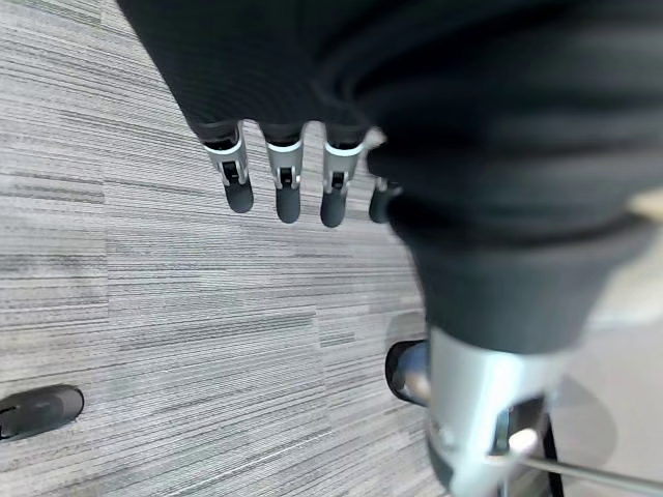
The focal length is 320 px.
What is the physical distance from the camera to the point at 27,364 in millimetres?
459

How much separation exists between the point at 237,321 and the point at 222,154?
0.555 meters

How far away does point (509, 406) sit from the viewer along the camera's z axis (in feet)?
0.283

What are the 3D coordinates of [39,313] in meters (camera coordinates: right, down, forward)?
(-0.436, 0.067, 0.474)

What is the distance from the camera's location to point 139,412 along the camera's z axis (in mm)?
534

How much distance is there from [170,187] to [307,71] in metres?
0.619

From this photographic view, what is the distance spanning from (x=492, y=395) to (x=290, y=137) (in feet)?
0.393

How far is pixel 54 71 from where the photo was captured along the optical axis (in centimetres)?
51.6

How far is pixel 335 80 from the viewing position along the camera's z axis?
0.065 metres

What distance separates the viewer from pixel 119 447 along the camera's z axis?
512 mm

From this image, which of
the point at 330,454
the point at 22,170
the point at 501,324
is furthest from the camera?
the point at 330,454

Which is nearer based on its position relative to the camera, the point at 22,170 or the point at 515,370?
the point at 515,370

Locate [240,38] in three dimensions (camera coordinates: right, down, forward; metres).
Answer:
(-0.019, -0.044, 0.062)

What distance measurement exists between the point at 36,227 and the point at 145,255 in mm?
146

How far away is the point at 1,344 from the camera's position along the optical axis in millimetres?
445

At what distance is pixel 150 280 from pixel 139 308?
0.050 m

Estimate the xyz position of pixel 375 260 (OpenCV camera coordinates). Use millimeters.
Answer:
(100, -19, 881)

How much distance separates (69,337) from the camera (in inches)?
19.35

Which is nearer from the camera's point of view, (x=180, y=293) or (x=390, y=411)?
(x=180, y=293)

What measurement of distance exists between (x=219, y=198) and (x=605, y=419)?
4.680ft

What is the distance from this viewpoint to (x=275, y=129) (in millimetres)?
119

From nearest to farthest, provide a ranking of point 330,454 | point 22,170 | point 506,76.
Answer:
1. point 506,76
2. point 22,170
3. point 330,454

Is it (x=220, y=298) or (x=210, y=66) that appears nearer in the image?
(x=210, y=66)
